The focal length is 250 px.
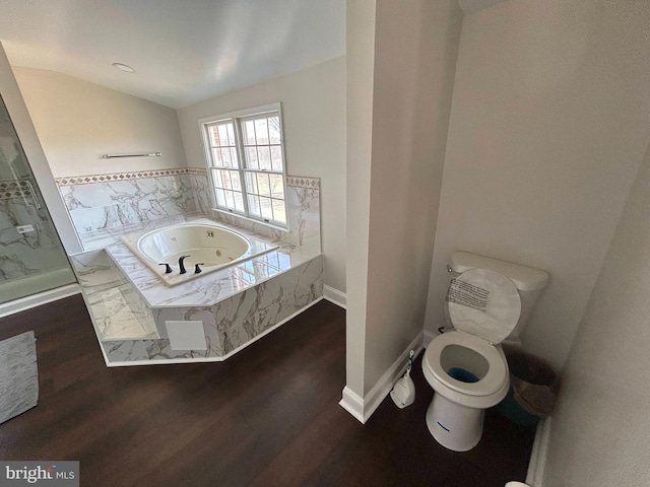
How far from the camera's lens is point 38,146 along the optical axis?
7.74 feet

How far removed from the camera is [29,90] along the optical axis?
2.58 m

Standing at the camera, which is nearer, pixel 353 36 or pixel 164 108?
pixel 353 36

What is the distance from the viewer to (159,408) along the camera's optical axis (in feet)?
4.98

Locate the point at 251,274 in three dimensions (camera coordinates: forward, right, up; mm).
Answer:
(2125, -615, -259)

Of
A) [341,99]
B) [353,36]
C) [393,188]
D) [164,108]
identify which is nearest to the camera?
[353,36]

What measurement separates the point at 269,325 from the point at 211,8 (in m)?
2.12

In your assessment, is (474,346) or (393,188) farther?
(474,346)

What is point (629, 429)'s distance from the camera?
1.94 feet

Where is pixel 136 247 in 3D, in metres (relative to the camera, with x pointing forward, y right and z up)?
(2.72, -2.02, -0.04)

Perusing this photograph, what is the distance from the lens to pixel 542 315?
136cm

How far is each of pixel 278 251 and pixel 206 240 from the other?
1.33 m

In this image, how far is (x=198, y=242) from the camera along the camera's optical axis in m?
3.39

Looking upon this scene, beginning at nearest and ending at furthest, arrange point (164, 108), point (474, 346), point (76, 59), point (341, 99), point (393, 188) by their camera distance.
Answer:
point (393, 188)
point (474, 346)
point (341, 99)
point (76, 59)
point (164, 108)

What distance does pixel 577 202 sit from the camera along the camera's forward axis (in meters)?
1.14

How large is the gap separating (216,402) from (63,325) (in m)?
1.83

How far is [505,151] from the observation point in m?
1.28

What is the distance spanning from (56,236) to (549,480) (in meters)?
4.20

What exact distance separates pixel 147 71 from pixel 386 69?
2557mm

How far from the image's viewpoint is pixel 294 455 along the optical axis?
4.16 feet

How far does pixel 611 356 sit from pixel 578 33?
1.20m

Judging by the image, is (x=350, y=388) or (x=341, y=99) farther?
(x=341, y=99)

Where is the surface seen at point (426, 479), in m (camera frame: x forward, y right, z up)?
(1.16, 0.46, -1.08)
